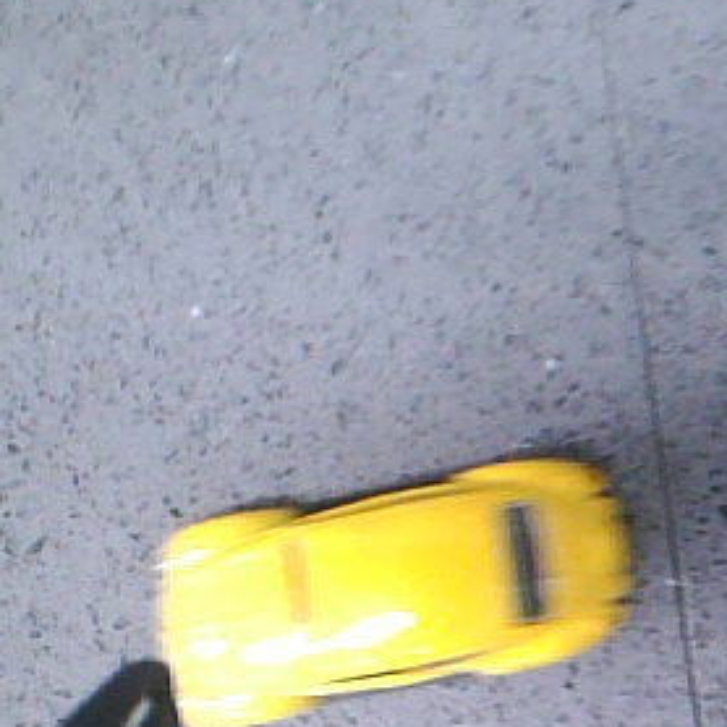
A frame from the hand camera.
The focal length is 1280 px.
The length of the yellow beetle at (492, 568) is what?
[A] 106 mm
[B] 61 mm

[A]

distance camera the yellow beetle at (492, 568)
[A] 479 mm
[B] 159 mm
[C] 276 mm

[C]

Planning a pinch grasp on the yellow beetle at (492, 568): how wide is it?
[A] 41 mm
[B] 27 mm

[A]

